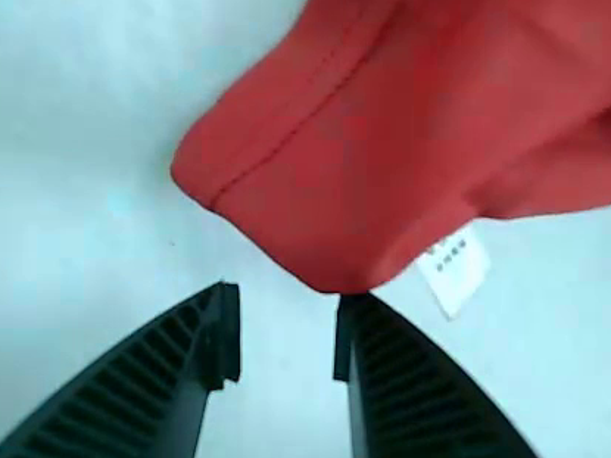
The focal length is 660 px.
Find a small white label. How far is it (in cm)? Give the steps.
Position in the image: (457, 271)
Edges: (430, 288), (488, 256)
Apparent size = √((488 − 430)² + (288 − 256)²) = 66 px
Actual size ≈ 1.7 cm
Depth = focal length × actual size ÷ apparent size = 660 × 1.7 ÷ 66 = 17.0 cm
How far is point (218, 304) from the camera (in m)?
0.127
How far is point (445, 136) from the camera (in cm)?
14.3
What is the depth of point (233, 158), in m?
0.154
